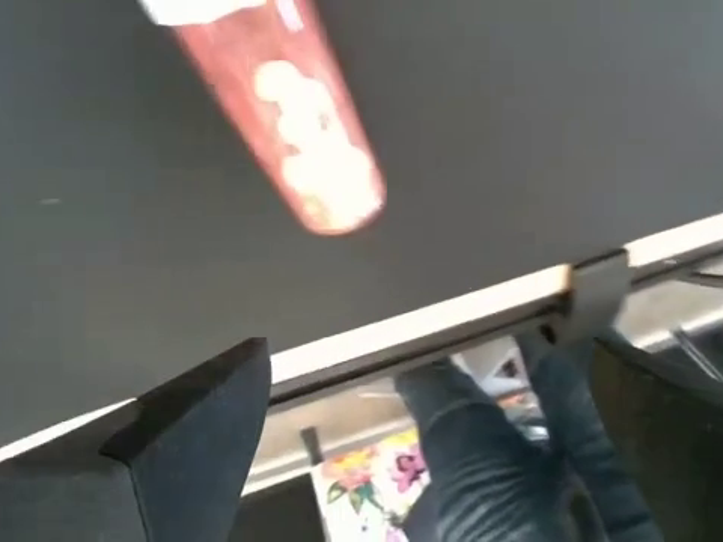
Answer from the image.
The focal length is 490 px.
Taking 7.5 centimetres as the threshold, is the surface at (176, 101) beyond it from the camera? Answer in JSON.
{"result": true}
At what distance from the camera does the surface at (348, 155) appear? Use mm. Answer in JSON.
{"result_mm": 117}
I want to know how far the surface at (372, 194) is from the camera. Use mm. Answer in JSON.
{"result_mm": 129}
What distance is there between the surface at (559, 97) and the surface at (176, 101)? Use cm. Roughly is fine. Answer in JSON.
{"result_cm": 10}
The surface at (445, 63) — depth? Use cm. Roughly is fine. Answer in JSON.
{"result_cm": 12}
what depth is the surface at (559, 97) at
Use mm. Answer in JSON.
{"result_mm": 138}
